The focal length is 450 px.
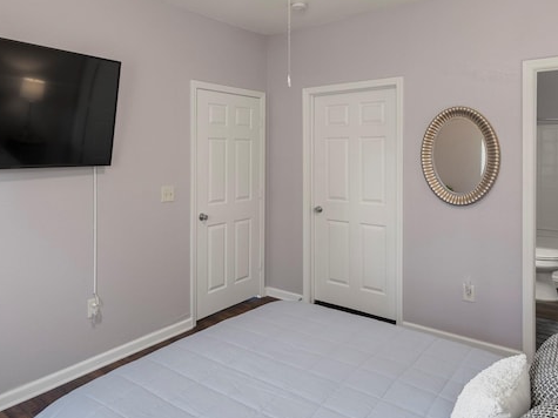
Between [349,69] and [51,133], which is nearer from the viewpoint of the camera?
[51,133]

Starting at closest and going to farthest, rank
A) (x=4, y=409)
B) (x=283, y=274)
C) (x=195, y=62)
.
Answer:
(x=4, y=409) < (x=195, y=62) < (x=283, y=274)

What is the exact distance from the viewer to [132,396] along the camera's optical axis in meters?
1.56

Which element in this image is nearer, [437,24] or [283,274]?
[437,24]

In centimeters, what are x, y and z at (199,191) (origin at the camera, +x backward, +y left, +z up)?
(-362, 65, 14)

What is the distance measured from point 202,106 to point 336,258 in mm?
1758

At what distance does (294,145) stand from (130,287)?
1896 mm

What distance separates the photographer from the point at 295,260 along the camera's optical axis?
4.18m

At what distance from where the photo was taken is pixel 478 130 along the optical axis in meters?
3.12

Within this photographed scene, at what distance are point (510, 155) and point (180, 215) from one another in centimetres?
238

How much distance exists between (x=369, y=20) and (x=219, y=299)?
2.62 m

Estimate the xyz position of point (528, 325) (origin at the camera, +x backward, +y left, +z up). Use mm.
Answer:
(-3018, -1649, -776)

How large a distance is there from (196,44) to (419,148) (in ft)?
6.23

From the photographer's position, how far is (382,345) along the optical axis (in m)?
2.03

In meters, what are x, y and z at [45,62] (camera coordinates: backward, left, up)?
(-2.37, 1.26, 0.79)

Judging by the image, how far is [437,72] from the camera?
3.27 metres

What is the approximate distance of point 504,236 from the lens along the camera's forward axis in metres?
3.08

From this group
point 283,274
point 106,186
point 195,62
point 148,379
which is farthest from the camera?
point 283,274

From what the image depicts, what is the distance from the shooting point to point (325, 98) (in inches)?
154

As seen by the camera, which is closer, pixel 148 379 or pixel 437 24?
pixel 148 379

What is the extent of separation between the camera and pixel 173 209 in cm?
340

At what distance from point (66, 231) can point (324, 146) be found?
2.24 m

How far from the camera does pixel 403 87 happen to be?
343 centimetres
